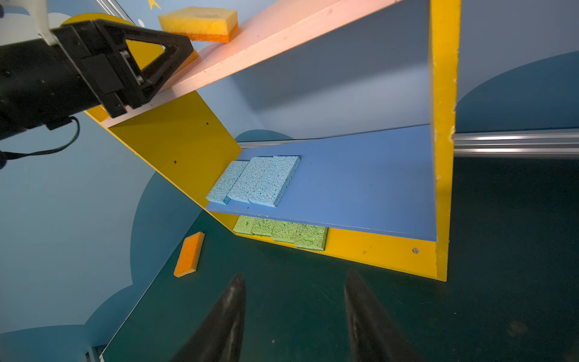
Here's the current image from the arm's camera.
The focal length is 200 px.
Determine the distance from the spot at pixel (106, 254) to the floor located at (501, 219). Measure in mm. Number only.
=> 979
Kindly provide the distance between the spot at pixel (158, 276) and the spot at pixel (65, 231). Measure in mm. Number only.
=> 271
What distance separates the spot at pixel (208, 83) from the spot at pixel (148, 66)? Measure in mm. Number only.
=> 75
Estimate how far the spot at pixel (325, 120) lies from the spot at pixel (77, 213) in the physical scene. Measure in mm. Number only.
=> 736
